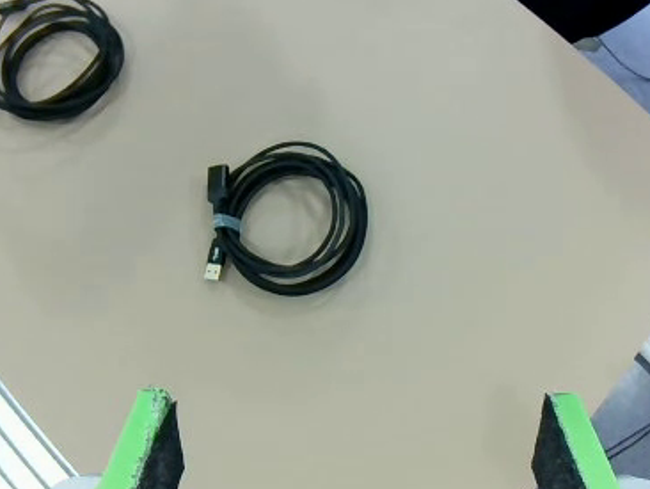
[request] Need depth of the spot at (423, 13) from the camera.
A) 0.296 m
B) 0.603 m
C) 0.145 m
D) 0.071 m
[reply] B
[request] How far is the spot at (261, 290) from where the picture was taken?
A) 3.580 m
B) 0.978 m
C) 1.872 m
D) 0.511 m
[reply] D
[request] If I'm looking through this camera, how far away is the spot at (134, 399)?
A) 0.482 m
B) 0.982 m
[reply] A
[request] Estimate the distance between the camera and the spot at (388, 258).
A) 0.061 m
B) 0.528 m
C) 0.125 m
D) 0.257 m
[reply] B
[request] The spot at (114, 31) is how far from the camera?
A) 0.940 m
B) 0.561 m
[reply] B
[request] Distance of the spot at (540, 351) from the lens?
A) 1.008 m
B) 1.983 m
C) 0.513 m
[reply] C
